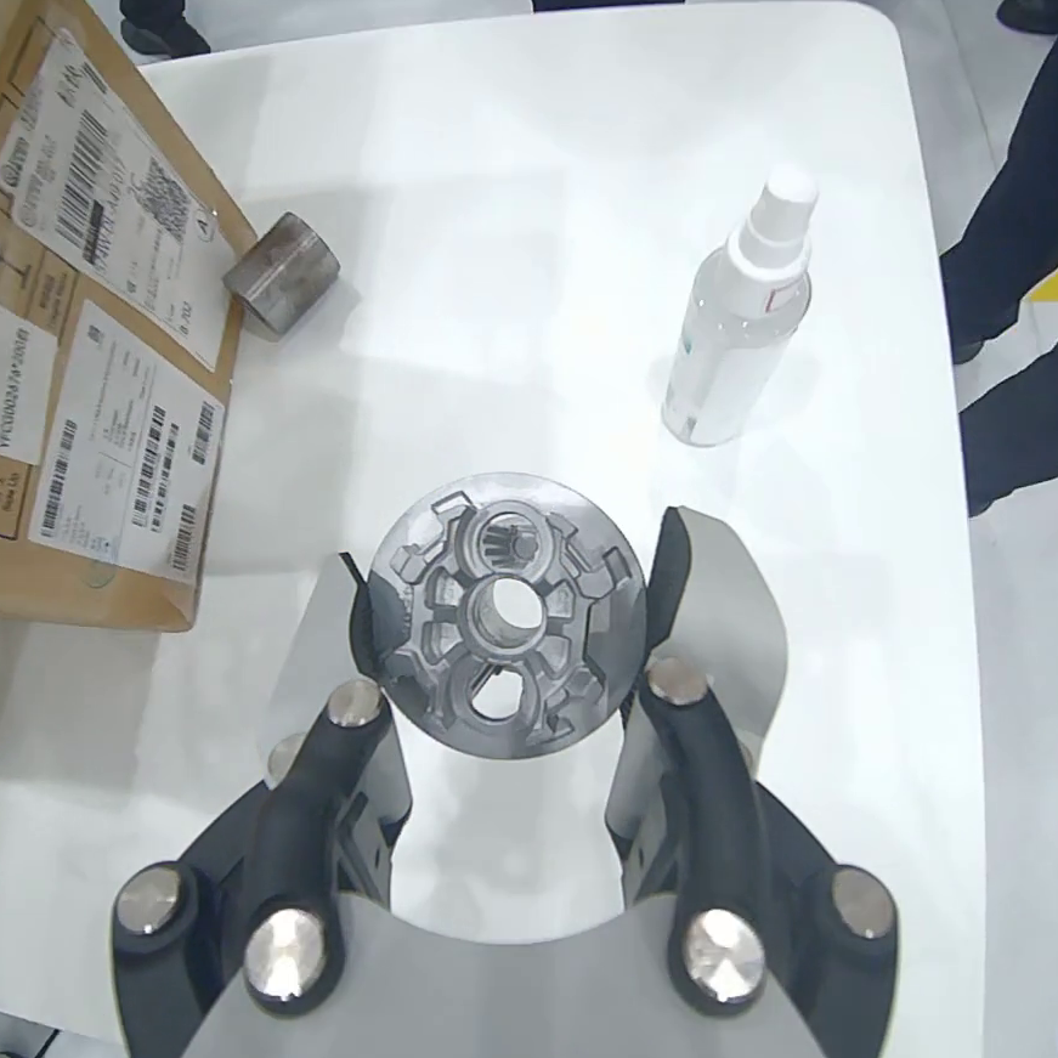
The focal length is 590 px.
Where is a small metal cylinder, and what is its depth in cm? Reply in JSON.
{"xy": [286, 270], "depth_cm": 28.8}
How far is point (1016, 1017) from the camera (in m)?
0.643
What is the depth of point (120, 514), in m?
0.241
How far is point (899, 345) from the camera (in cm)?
27.4
